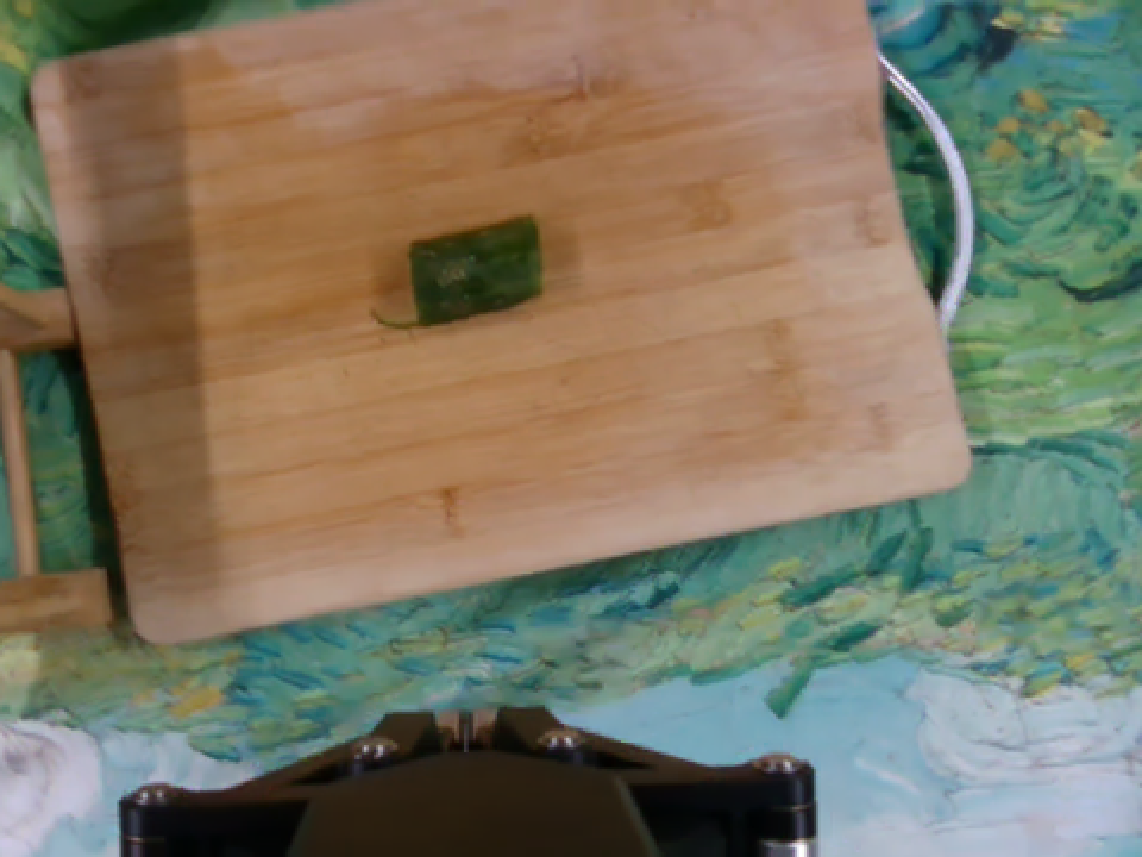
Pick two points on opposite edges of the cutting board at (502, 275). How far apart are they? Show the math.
Real size ≈ 33.1 cm
Edge pixels: (84, 358), (896, 198)
Apparent size = √((896 - 84)² + (358 - 198)²) = 828 px
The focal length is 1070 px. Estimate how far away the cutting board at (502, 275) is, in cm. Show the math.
Depth = focal length × real size / apparent size = 1070 × 33.1 / 828 = 42.8 cm
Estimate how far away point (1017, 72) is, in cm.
44.7
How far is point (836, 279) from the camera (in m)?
0.430
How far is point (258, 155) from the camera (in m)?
0.434
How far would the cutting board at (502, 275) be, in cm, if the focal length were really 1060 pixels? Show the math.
Depth = focal length × real size / apparent size = 1060 × 33.1 / 828 = 42.4 cm
